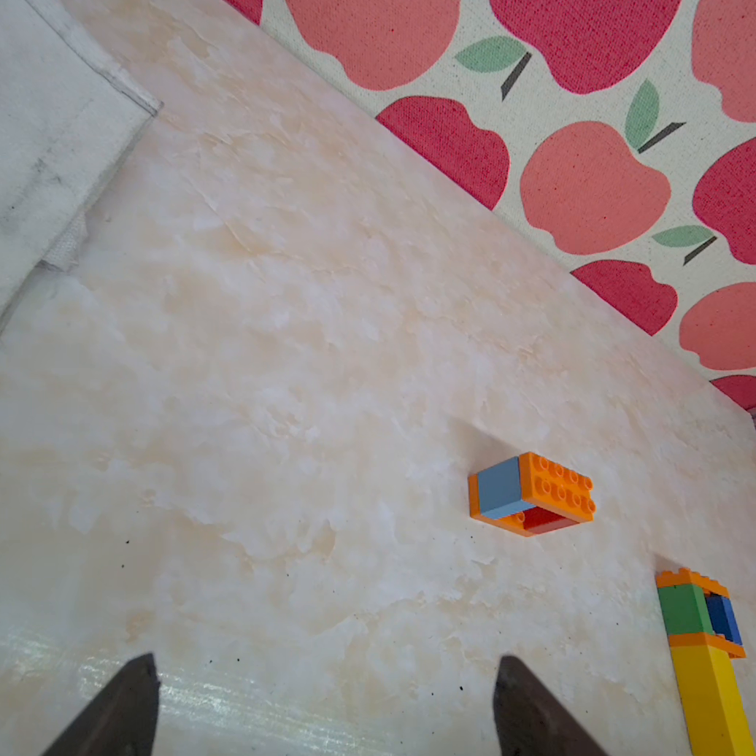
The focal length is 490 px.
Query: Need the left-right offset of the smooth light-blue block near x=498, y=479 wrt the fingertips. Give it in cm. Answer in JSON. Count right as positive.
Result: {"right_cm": 12.7}
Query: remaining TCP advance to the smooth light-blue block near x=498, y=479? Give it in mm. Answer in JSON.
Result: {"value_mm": 234}
